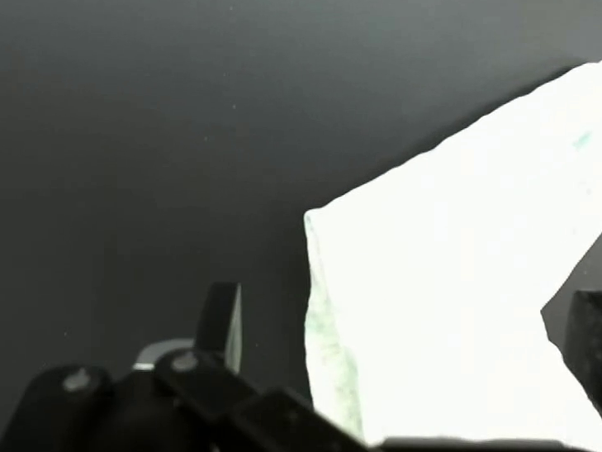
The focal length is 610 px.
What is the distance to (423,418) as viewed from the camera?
1.007 feet

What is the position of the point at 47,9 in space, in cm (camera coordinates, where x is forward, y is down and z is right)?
(28.6, -10.2, -12.0)

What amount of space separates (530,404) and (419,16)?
7.76 inches

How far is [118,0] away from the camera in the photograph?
0.284 meters

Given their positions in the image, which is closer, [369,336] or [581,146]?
[581,146]

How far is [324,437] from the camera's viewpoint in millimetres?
87

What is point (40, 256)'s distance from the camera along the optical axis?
31.2cm

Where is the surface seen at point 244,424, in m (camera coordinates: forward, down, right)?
(0.089, 0.029, -0.008)

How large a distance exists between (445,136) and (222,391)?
8.41 inches

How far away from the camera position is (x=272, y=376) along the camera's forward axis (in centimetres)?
31.9

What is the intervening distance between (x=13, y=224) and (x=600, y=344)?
0.276 metres

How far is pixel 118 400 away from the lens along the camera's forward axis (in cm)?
10.9

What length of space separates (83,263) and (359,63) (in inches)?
6.73

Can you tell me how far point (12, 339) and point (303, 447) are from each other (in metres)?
0.286

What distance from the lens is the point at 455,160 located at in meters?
0.286

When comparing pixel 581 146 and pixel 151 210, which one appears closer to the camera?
pixel 581 146

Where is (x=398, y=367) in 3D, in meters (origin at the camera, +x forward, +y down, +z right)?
(0.305, 0.071, 0.049)

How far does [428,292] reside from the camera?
299 mm

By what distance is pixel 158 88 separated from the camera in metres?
0.291
